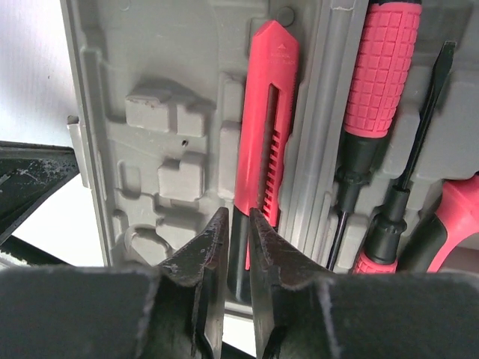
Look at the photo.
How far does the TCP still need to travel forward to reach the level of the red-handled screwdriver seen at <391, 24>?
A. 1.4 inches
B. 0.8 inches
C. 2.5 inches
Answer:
A
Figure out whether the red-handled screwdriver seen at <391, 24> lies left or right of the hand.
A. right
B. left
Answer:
A
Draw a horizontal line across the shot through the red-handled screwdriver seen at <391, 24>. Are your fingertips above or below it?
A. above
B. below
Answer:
B
